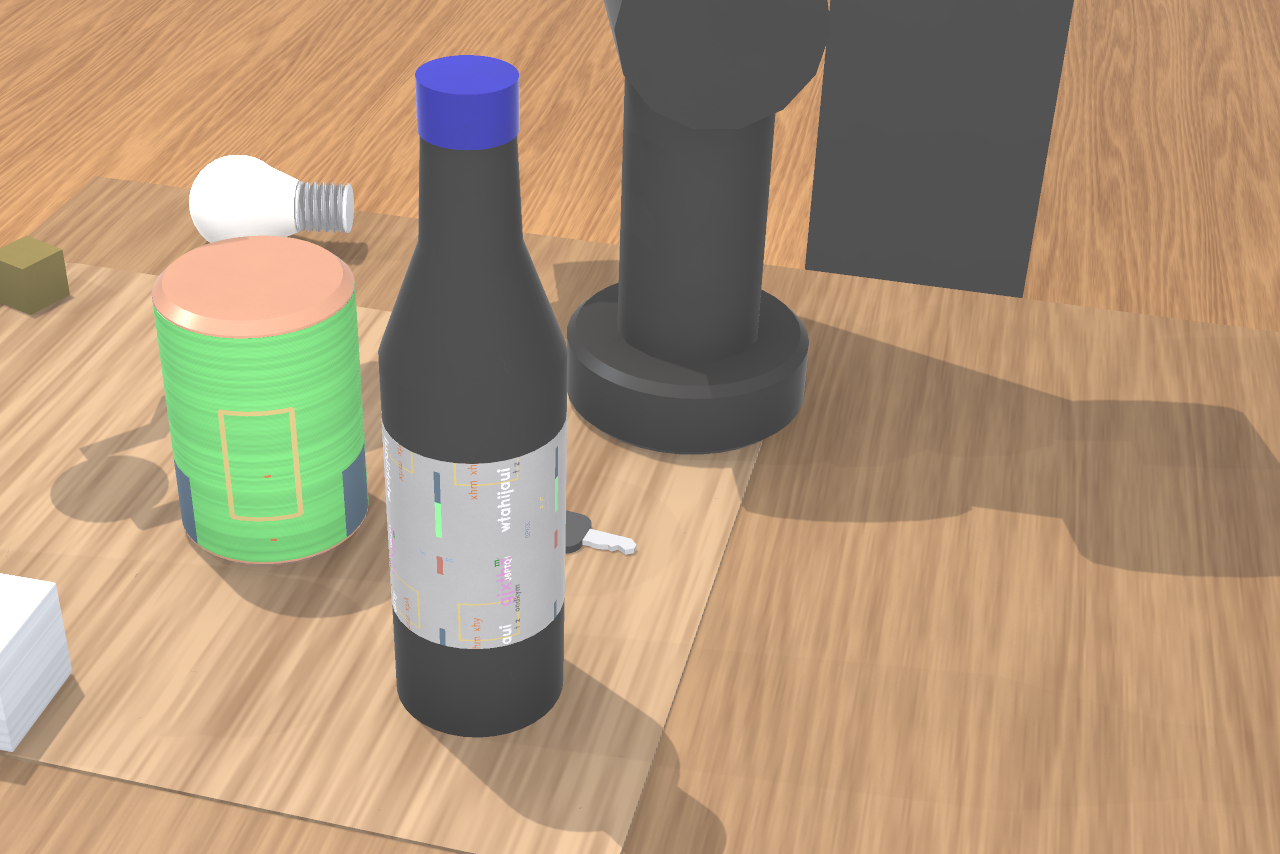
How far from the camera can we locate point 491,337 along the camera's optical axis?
53.5 centimetres

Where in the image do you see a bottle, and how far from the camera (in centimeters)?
(474, 426), 54.3 centimeters

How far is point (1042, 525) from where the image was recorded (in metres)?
0.732

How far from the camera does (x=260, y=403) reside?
0.645m

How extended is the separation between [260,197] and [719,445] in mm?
281

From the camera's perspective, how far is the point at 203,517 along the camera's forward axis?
681 mm

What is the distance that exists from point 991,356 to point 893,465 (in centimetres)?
11.1

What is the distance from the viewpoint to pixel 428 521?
1.859ft

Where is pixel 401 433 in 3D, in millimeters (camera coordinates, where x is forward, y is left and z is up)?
(555, 75, -2)

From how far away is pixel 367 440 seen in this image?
766 mm

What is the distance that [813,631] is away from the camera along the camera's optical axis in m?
0.670

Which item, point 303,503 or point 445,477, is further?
point 303,503

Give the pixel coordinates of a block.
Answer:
[32,275]

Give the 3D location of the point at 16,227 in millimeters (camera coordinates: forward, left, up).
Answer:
(2592, 912, 292)

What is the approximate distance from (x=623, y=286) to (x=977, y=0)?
44.61 inches

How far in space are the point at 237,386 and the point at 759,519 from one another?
22.0 cm

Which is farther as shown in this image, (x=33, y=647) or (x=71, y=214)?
(x=71, y=214)

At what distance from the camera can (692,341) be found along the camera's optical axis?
0.755 metres

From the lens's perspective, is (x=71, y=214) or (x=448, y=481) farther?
(x=71, y=214)
